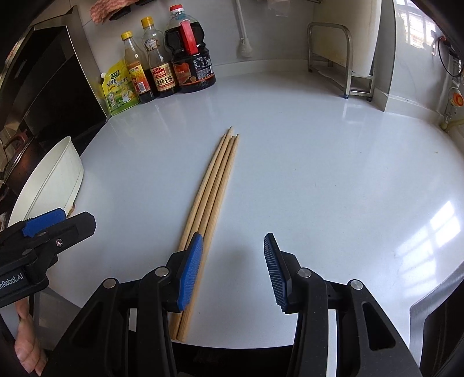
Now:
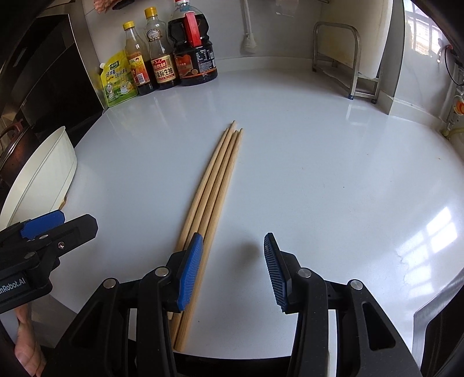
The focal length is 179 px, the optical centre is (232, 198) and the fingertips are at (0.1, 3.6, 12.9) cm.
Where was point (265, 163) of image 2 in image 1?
[260, 165]
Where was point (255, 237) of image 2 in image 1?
[253, 237]
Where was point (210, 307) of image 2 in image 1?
[210, 302]
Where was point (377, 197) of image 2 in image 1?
[373, 196]
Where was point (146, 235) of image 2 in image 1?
[149, 236]
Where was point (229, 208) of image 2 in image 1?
[227, 209]
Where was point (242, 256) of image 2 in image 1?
[240, 255]
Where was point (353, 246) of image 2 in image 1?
[349, 245]
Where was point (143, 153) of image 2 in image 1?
[146, 160]
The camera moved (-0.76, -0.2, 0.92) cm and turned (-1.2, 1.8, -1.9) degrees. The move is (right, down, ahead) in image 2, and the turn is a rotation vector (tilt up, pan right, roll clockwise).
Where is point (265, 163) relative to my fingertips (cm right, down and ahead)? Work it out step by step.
Same point in image 1: (260, 165)
Lens distortion: small
Without the rotation = (260, 165) rotated by (1.2, -1.8, 1.9) degrees = (256, 162)
Shift in x = 256 - 265 = -9 px, too small to triangulate
Estimated depth ≈ 18.3 cm
Right of the camera = (x - centre x) * depth / focal length = (265 - 232) * 18.3 / 179 = 3.4 cm
Down from the camera = (y - centre y) * depth / focal length = (163 - 198) * 18.3 / 179 = -3.6 cm
Offset = (right, down, depth) - fingertips = (3.4, -3.6, 18.3) - (0.1, 3.6, 12.9) = (3.3, -7.2, 5.4) cm
Is that point where the fingertips would close? no
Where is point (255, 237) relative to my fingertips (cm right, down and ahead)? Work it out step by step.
Same point in image 1: (253, 237)
Lens distortion: small
Without the rotation = (253, 237) rotated by (1.2, -1.8, 1.9) degrees = (246, 234)
Shift in x = 246 - 255 = -9 px, too small to triangulate
Estimated depth ≈ 13.8 cm
Right of the camera = (x - centre x) * depth / focal length = (255 - 232) * 13.8 / 179 = 1.8 cm
Down from the camera = (y - centre y) * depth / focal length = (237 - 198) * 13.8 / 179 = 3.0 cm
Offset = (right, down, depth) - fingertips = (1.8, 3.0, 13.8) - (0.1, 3.6, 12.9) = (1.7, -0.6, 0.9) cm
Is that point where the fingertips would close? maybe
